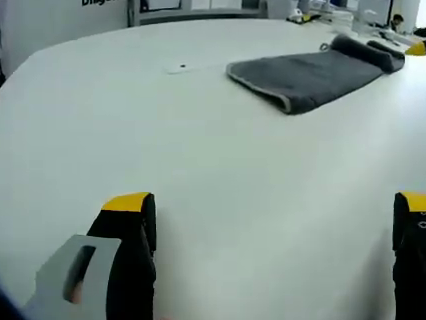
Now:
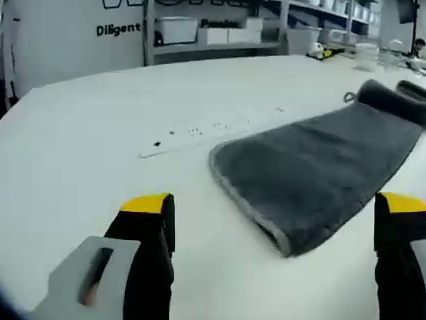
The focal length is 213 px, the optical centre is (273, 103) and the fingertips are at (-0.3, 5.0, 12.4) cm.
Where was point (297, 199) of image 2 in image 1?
[290, 87]
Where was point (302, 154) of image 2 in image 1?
[291, 69]
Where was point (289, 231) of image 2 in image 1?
[289, 96]
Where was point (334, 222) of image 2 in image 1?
[316, 99]
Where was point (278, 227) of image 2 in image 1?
[281, 94]
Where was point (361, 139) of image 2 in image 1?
[334, 68]
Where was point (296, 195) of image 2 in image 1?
[289, 85]
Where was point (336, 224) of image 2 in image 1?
[318, 100]
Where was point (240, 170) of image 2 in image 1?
[250, 74]
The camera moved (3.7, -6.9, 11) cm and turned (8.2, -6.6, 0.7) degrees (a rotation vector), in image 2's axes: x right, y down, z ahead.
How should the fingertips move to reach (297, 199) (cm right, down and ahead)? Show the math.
In image 1: (290, 87)
Lens distortion: too large to triangulate
Depth ~ 17.8 cm
Right of the camera ~ 2.2 cm
Down from the camera ~ 8.7 cm
From the fingertips = (right, down, depth) - fingertips = (2.2, 8.7, 17.8) - (-0.3, 5.0, 12.4) = (2.5, 3.7, 5.4) cm
If I closed now, would that point be between the fingertips? no
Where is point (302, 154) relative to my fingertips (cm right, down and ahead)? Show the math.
In image 1: (291, 69)
Lens distortion: small
Corrected for the turn = (291, 69) rotated by (-8.2, 6.6, -0.7) degrees = (315, 99)
Shift in y = 99 - 154 = -55 px
Pixels from centre = 99 - 103 = -4 px
Depth = (focal length * move down - pixels from centre * move ahead) / shift = (213 * (-6.9) - (-4) * 11) / (-55) = (-1469.7 - (-44)) / (-55) = -1425.7 / (-55) = 25.9 cm
Right of the camera ~ 3.6 cm
Down from the camera ~ 6.4 cm
From the fingertips = (right, down, depth) - fingertips = (3.6, 6.4, 25.9) - (-0.3, 5.0, 12.4) = (3.9, 1.4, 13.5) cm
If I closed now, would that point be between the fingertips? no
